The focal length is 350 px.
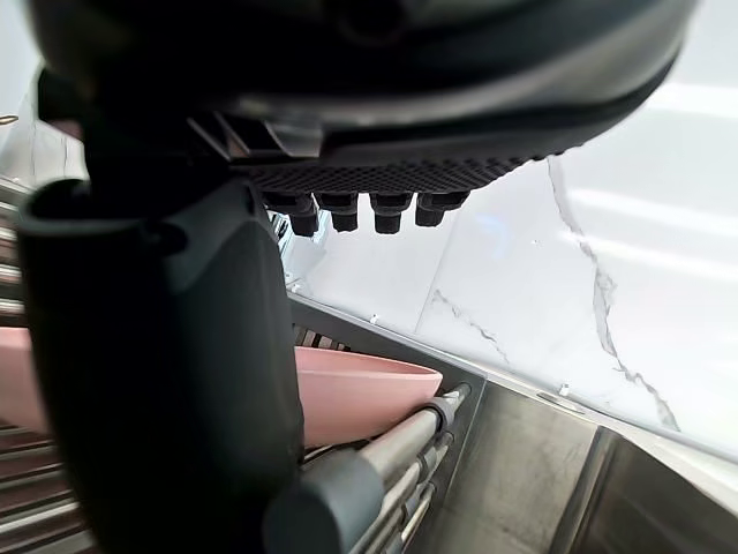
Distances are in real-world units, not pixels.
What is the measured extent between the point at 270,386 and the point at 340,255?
14.90 inches

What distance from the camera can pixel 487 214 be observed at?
0.378 metres

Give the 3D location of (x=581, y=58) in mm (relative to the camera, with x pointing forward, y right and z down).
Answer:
(46, 27, -30)

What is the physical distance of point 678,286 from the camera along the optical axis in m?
0.310

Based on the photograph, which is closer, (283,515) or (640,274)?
(283,515)

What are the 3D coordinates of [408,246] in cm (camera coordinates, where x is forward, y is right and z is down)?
(40.2, 3.9, -4.1)

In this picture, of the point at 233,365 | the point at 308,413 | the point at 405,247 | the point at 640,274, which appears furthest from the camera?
the point at 405,247

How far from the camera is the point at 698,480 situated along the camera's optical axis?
0.104 m

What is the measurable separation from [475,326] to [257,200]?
12.84 inches

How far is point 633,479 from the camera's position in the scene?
0.127 metres

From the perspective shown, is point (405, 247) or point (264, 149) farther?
point (405, 247)

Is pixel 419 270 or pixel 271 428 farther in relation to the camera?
pixel 419 270

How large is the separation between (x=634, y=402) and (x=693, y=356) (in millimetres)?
63

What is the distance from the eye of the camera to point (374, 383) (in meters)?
0.136

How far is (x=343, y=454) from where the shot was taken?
77mm

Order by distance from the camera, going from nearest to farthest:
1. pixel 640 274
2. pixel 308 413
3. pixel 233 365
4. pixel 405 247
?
pixel 233 365
pixel 308 413
pixel 640 274
pixel 405 247

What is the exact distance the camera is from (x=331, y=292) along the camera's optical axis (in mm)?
428

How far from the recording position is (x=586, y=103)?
53 millimetres

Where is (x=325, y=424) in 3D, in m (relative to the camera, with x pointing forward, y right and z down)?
(0.123, -0.017, 0.050)

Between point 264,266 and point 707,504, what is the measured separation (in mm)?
131

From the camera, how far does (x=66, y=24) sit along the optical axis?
4.3 cm

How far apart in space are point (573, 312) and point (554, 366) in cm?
5.5

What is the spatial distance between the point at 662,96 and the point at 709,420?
30.9cm
